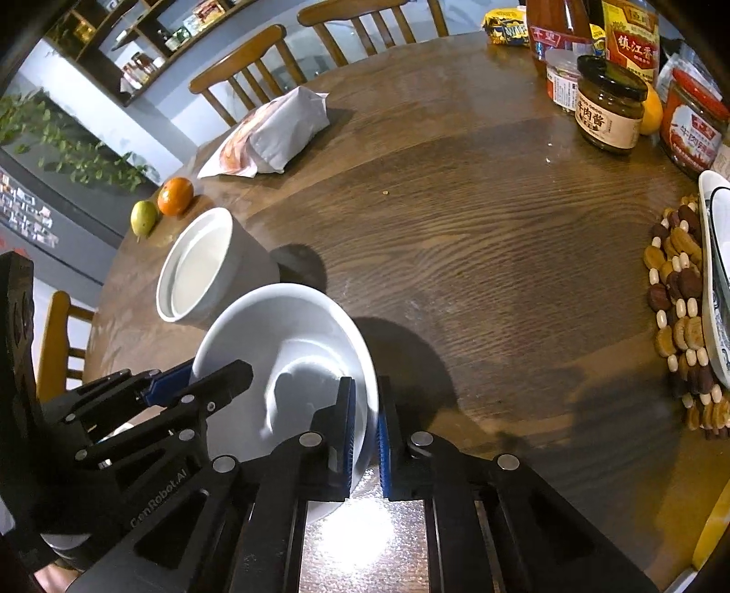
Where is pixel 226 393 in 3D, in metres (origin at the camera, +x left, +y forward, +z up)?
(0.070, 0.129, -0.042)

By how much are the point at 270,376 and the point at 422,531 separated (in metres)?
0.131

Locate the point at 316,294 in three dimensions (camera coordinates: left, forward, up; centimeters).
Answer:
(2.1, 12.7, 0.8)

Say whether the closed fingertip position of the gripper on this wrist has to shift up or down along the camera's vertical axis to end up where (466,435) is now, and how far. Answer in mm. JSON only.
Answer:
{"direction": "down", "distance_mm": 25}

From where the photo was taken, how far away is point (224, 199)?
30.1cm

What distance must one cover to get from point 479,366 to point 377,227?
0.114 metres

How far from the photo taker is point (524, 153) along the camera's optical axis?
163 mm

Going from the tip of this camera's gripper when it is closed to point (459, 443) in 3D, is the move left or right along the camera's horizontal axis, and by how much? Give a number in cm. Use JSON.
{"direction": "right", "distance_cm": 4.7}

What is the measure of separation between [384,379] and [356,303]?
68 mm

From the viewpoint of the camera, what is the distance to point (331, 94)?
0.311 metres

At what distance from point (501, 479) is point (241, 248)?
0.168m

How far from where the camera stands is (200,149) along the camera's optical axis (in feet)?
1.492

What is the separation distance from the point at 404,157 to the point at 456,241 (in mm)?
97

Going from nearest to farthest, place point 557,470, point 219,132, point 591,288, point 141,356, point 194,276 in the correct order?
point 557,470, point 591,288, point 194,276, point 141,356, point 219,132

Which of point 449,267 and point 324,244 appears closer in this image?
point 449,267

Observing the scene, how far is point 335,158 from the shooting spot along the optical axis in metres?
0.239

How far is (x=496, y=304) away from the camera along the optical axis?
140 mm

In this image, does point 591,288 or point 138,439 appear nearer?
point 138,439

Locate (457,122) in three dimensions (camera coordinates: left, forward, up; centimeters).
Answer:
(-8.5, 19.9, 16.9)

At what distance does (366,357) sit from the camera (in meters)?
0.109

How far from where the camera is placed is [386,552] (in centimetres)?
11.2

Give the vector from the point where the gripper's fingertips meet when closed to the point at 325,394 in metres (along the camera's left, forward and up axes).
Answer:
(0.023, 0.029, -0.012)

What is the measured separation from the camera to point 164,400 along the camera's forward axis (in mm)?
126

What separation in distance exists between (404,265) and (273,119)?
0.641ft

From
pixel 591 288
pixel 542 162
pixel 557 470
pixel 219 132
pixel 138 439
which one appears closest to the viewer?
pixel 138 439

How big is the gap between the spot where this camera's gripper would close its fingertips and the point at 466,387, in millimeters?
52

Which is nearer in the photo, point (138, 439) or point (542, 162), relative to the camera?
point (138, 439)
